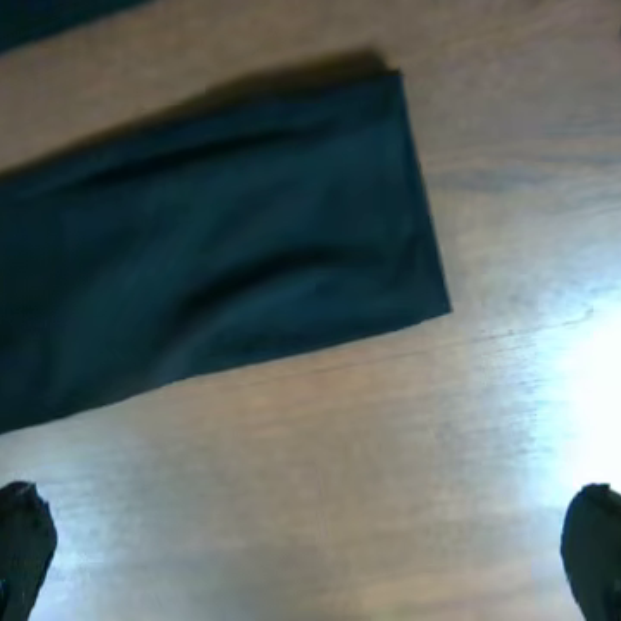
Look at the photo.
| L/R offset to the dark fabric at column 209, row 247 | 5 centimetres to the left |
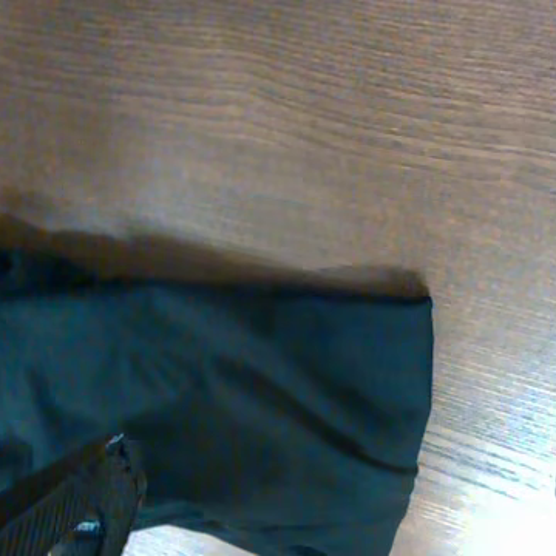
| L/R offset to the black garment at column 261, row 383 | 5 centimetres to the left |
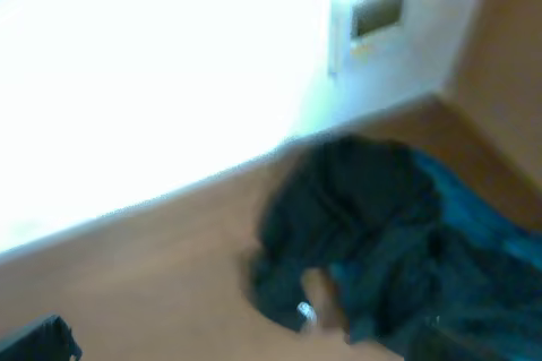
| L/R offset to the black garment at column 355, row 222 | 16 centimetres to the right |
